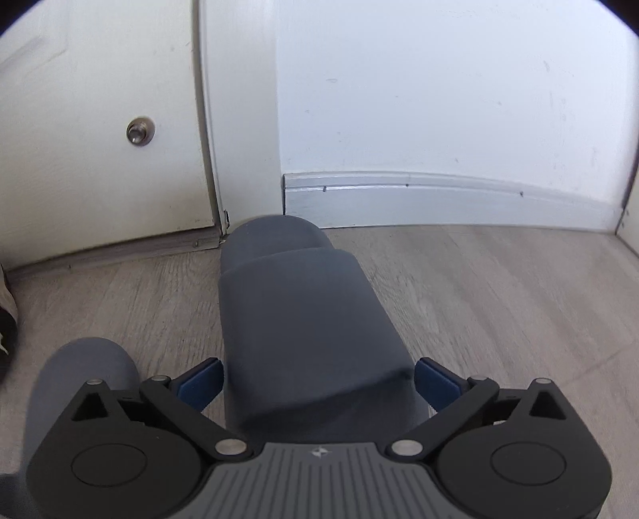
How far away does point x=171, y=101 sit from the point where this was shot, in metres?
0.231 m
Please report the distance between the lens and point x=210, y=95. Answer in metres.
0.234 m
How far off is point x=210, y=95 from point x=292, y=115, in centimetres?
9.1 cm
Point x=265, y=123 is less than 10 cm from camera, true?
No
